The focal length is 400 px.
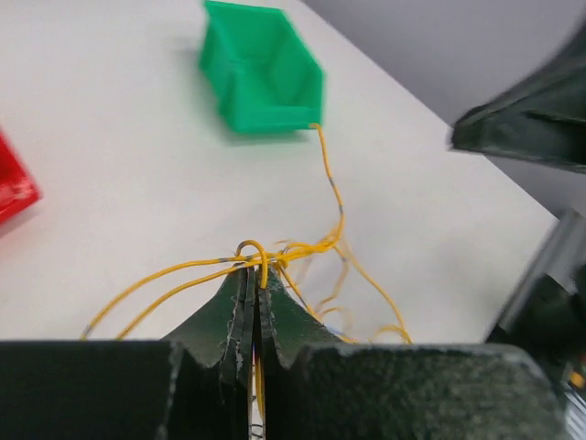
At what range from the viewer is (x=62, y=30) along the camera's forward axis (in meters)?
0.486

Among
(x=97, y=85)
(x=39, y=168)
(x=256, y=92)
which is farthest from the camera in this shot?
(x=256, y=92)

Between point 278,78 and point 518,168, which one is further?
point 518,168

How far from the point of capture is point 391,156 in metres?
0.582

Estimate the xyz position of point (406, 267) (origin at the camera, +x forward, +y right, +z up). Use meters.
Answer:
(0.466, 0.128, -0.054)

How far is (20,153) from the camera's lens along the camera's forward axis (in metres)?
0.364

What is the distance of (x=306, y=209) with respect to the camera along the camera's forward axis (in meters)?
0.461

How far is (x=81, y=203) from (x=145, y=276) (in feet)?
0.316

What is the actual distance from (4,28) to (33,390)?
588 millimetres

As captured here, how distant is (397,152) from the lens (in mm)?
593

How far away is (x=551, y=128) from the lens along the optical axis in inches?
8.51

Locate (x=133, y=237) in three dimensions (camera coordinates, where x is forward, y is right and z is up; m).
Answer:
(0.359, -0.149, -0.017)

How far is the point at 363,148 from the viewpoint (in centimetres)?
56.9

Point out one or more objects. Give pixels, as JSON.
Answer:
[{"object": "yellow cable", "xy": [257, 248]}]

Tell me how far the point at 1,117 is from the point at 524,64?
0.716m

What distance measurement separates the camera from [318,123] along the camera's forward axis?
50.8 centimetres

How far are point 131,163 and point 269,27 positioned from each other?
0.948 feet

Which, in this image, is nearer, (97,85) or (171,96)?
(97,85)
